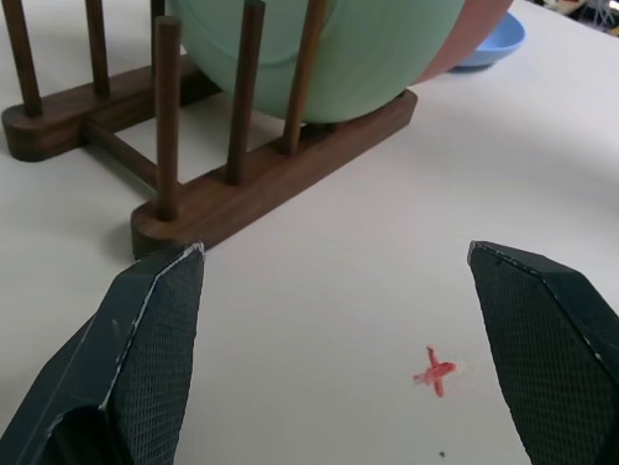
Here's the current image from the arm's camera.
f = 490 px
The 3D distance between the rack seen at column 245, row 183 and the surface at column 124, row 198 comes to 2.3 inches.
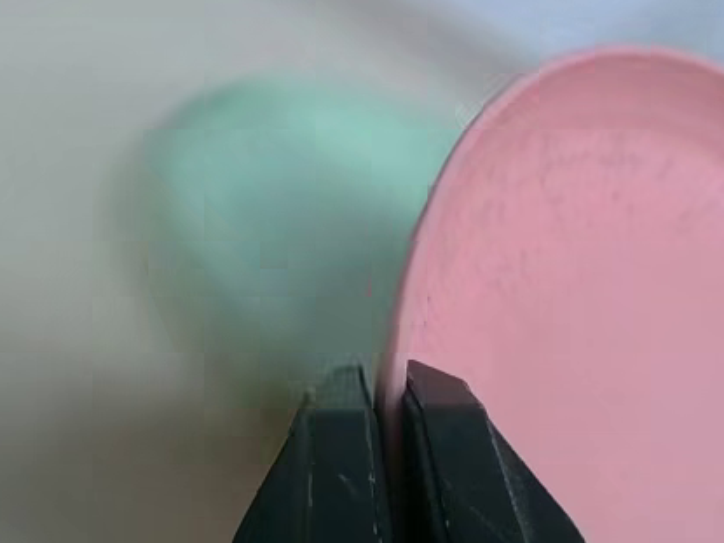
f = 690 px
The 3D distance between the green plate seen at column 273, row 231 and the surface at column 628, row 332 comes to 5.3 inches.
